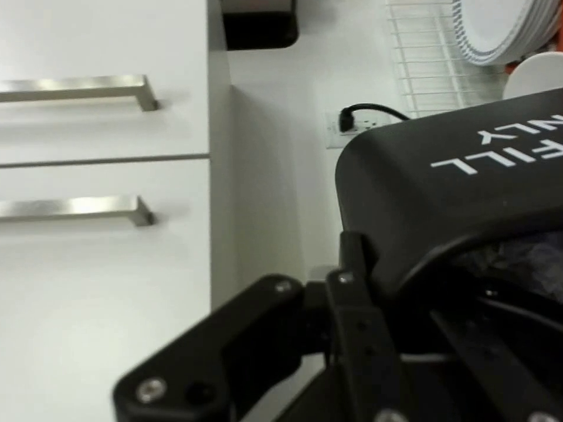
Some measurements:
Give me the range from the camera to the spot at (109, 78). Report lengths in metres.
0.355
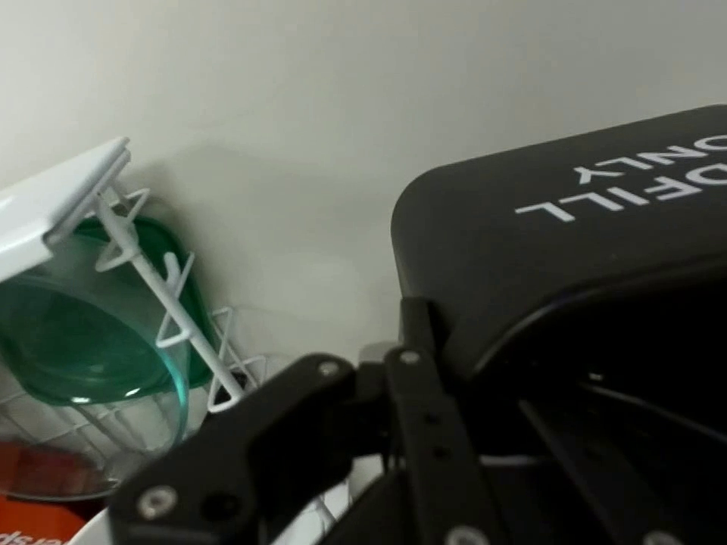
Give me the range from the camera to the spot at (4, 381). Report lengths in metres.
0.352
